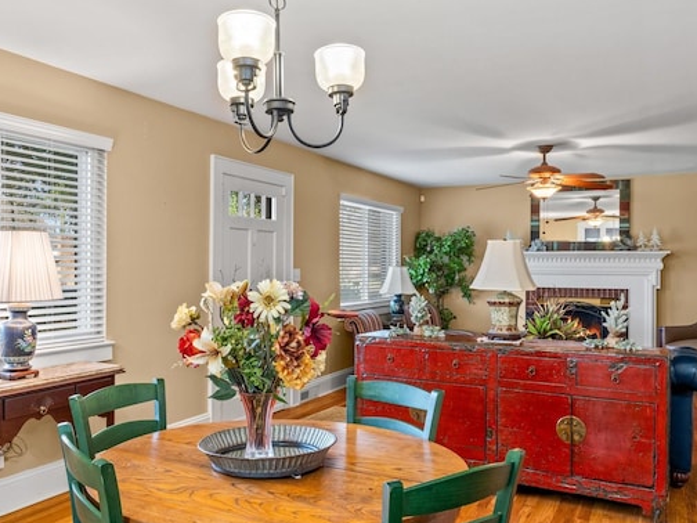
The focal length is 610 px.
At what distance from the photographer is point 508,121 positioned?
4.66m

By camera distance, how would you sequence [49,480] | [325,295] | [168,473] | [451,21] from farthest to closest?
1. [325,295]
2. [49,480]
3. [451,21]
4. [168,473]

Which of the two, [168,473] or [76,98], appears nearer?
[168,473]

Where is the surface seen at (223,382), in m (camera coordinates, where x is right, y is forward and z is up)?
(-0.34, 1.60, -0.32)

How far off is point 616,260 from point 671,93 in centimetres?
364

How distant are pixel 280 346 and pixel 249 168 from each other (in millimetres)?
3586

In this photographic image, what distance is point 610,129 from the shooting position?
4.92 metres

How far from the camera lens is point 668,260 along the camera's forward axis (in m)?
7.14

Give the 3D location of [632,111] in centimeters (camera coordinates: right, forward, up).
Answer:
(201, 438, 106)

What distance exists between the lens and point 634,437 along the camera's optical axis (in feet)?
10.2

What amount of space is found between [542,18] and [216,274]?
287 cm

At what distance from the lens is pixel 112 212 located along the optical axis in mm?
3766

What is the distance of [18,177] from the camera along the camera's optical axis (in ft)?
10.7

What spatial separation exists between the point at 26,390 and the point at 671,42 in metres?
3.55

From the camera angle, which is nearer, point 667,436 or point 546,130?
point 667,436

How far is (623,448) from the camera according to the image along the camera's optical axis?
3.14 meters

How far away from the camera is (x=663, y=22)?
2.83 meters

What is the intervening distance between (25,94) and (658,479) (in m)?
3.87

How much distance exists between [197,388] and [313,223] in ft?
6.91

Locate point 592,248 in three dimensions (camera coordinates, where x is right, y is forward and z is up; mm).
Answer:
(2947, 7417, 155)

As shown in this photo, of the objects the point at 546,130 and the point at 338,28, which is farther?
the point at 546,130

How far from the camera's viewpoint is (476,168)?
265 inches

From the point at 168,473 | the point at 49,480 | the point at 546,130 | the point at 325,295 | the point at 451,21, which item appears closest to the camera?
the point at 168,473
